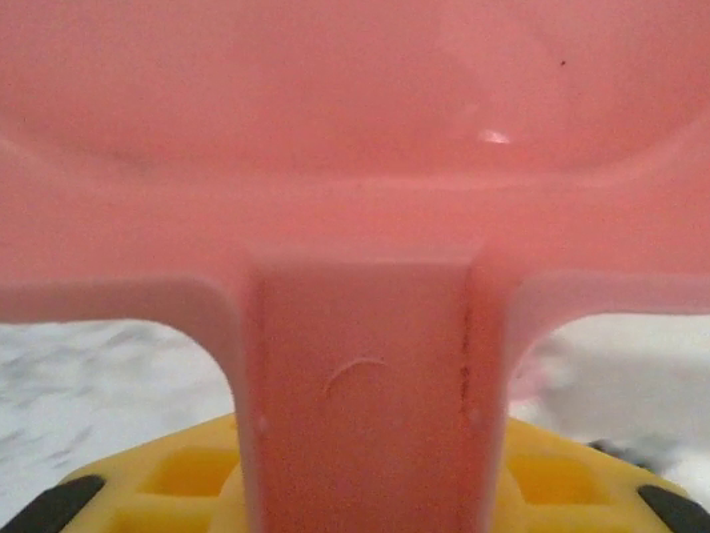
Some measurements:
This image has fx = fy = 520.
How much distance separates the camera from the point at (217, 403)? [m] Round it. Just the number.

0.44

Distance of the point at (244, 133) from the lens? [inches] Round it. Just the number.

3

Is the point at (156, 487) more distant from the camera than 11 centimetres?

No.

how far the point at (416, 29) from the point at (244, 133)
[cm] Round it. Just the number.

3

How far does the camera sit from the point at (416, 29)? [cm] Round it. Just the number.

7

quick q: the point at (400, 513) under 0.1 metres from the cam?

Yes.

